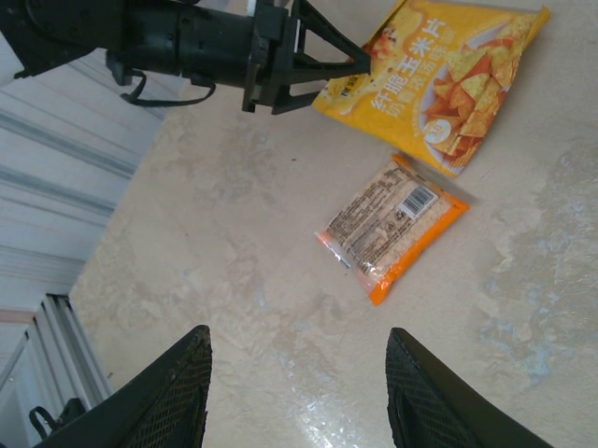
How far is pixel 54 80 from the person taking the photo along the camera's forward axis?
49.7 centimetres

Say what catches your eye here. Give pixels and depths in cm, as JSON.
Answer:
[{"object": "pale desk", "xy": [234, 261], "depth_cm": 38.5}, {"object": "brown-orange bar", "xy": [393, 228], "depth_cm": 28.0}, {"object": "yellow-orange packet", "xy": [448, 79], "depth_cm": 28.2}]

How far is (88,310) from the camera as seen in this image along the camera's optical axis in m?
0.527

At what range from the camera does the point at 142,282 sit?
469 millimetres

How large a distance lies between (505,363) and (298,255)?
0.593 feet

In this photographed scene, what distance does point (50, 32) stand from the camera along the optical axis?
240 mm

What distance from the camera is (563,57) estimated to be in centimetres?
25.7

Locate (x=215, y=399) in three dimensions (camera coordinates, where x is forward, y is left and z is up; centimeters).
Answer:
(35.1, 7.8, -17.0)

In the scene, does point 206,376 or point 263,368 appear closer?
point 206,376

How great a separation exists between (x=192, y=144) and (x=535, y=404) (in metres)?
0.445

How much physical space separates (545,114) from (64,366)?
63.9 cm

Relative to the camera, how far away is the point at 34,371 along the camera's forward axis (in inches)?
22.41

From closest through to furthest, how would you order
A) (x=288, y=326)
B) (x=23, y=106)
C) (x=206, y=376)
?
1. (x=206, y=376)
2. (x=288, y=326)
3. (x=23, y=106)

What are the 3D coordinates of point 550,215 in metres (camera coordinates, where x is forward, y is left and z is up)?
(0.235, -0.164, 0.004)

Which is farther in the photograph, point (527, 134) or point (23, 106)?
point (23, 106)

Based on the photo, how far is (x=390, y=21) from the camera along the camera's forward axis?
331 mm

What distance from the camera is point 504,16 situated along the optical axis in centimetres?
27.4

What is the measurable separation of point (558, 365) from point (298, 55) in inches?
10.63
